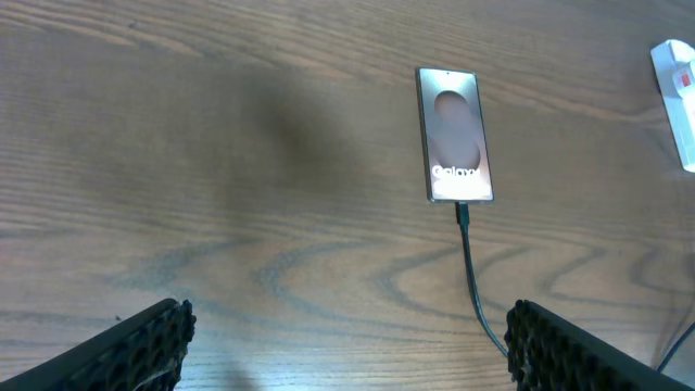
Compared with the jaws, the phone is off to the right.
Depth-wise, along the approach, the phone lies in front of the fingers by 320 millimeters.
